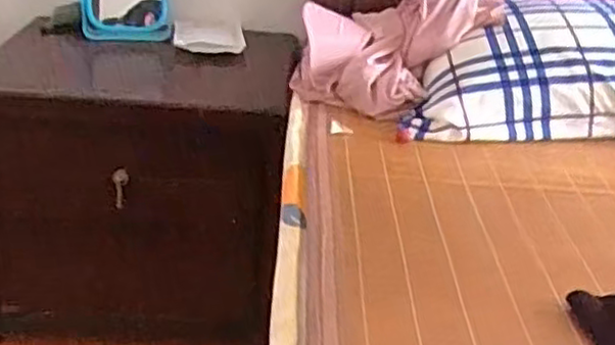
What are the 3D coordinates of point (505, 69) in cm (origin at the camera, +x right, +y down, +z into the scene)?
(29.2, -15.2, 104.3)

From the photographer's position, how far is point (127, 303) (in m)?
1.258

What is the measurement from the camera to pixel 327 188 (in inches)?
35.38

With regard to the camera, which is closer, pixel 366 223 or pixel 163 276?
pixel 366 223

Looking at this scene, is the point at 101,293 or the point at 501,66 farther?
the point at 101,293

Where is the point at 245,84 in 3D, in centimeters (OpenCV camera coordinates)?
(-10.5, -15.0, 121.8)

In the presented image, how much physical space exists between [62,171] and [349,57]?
487 millimetres

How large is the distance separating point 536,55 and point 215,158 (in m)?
0.515

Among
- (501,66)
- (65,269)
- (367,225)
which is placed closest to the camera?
(367,225)

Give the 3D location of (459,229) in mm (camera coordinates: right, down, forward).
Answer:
(173, 65, 814)

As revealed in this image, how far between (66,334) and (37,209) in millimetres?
262

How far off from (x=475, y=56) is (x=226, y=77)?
427 millimetres

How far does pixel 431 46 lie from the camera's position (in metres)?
1.088

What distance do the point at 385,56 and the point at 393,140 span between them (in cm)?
15.9

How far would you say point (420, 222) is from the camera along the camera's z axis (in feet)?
2.665

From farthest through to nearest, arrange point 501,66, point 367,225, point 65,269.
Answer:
1. point 65,269
2. point 501,66
3. point 367,225

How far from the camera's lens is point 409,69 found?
3.616 ft

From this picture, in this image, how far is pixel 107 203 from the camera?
1.174 metres

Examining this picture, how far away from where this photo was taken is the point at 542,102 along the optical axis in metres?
1.030

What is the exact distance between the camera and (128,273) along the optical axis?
123.8cm

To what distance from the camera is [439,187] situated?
91.4 cm

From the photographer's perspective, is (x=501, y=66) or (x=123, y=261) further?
(x=123, y=261)

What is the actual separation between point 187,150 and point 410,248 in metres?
0.486
